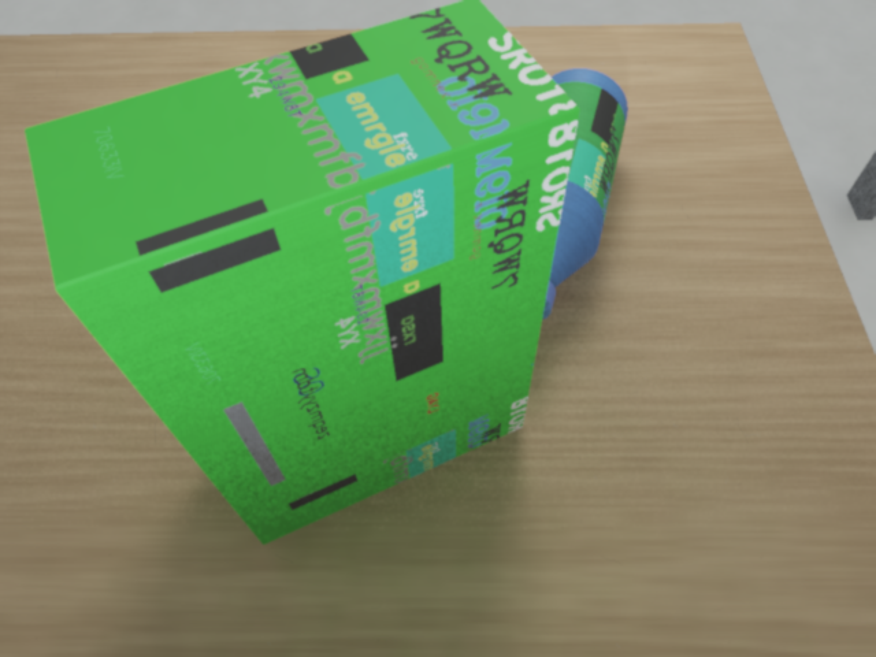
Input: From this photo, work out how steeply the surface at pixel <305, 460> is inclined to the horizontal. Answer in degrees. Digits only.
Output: 90
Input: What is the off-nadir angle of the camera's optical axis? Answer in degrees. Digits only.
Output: 34
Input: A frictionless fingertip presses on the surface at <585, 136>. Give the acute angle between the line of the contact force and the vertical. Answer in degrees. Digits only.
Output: 17
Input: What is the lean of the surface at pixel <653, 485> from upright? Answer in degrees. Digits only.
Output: 90
